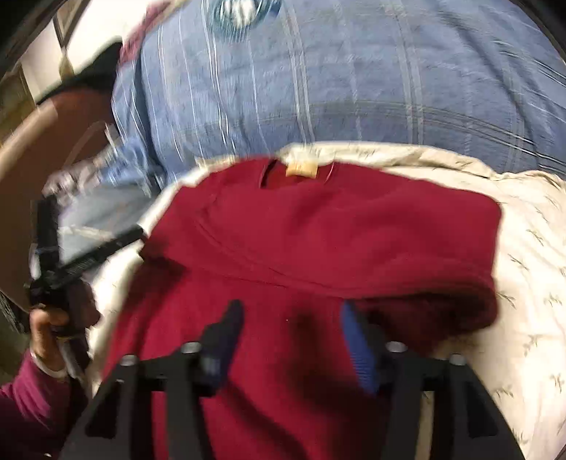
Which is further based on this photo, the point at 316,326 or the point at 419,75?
the point at 419,75

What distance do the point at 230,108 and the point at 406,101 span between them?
0.28 meters

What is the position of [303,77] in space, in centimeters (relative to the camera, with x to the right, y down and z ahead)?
(2.9, -22.2, 27.0)

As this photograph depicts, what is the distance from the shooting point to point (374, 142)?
10.67 inches

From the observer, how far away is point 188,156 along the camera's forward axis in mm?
435

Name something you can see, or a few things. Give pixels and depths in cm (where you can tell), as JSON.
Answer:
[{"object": "brown headboard", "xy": [38, 159]}, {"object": "garment", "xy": [322, 232], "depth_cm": 19.3}]

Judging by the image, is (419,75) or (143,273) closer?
(419,75)

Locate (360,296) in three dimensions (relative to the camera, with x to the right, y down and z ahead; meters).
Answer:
(0.054, 0.047, 0.145)

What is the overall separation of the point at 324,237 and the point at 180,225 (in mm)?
189

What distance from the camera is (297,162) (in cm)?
31.5

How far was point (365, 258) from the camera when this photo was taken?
0.16 m

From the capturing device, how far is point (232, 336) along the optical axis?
89mm

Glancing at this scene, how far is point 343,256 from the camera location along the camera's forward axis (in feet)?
0.55

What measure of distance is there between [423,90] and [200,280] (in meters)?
0.35

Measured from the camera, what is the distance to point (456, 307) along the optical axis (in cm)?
11.6

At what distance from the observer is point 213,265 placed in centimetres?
21.5

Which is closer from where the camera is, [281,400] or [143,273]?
[281,400]

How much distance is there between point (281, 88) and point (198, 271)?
0.928 feet
